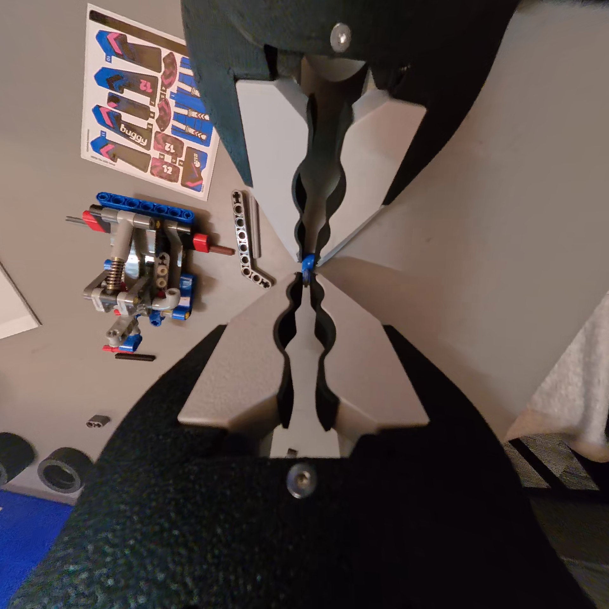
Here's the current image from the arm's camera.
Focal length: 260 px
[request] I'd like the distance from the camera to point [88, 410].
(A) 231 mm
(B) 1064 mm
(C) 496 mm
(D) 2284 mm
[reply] (A) 231 mm
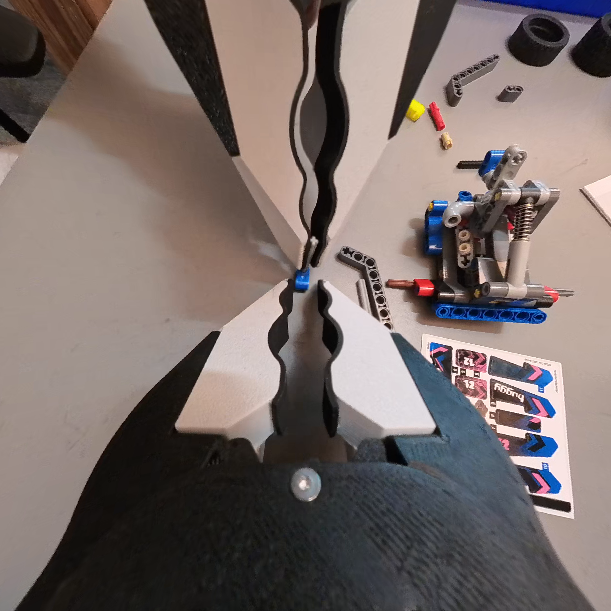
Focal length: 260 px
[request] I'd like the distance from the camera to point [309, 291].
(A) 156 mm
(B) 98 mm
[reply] (A) 156 mm
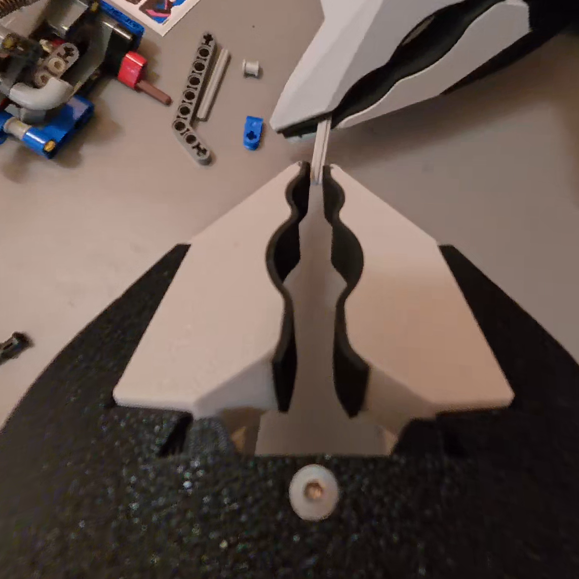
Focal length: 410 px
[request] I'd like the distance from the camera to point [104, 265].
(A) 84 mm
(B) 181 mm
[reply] (B) 181 mm
